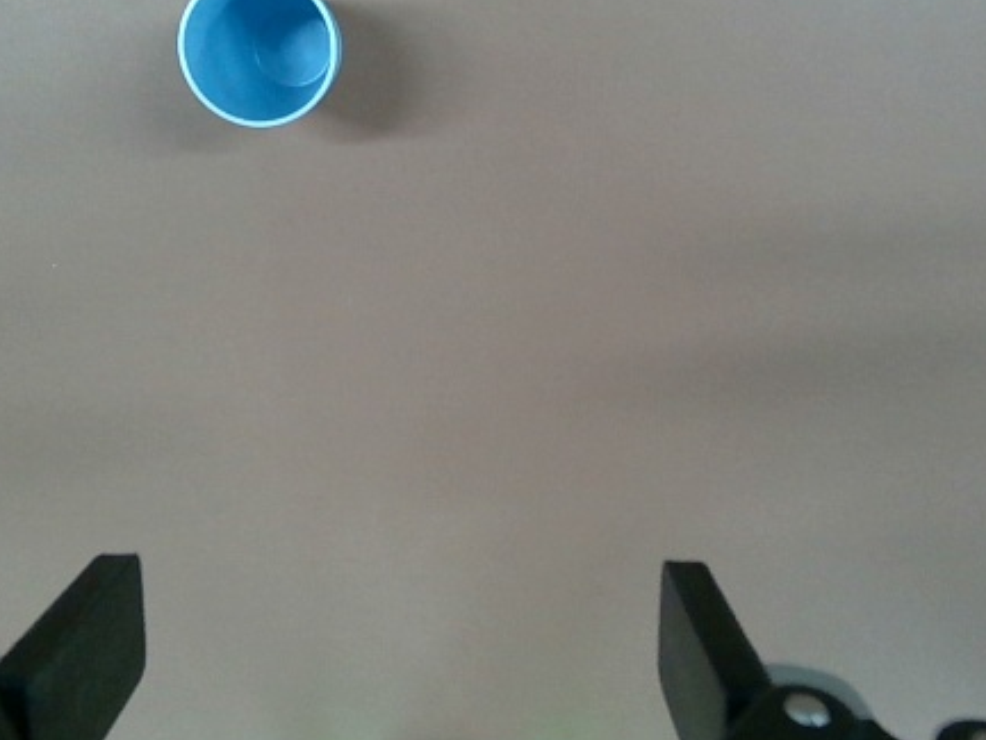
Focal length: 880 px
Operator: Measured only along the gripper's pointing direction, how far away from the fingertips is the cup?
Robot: 389 millimeters.
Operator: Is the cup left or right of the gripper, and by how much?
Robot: Left by 112 millimeters.
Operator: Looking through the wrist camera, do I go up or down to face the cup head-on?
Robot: Up.
